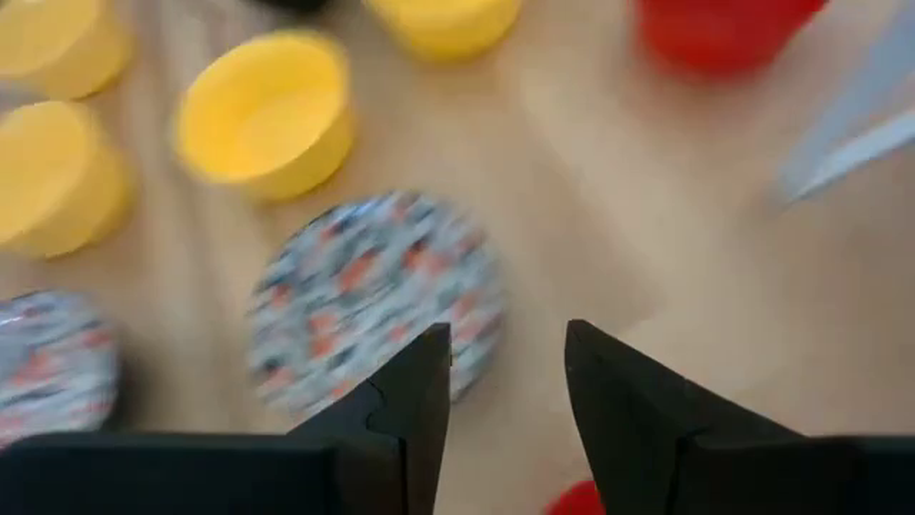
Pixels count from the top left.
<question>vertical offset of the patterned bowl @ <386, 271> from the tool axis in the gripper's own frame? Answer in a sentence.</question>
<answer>Go 3.9 cm down.</answer>
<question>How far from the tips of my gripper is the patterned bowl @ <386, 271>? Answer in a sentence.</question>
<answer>I'd put it at 15.3 cm.</answer>
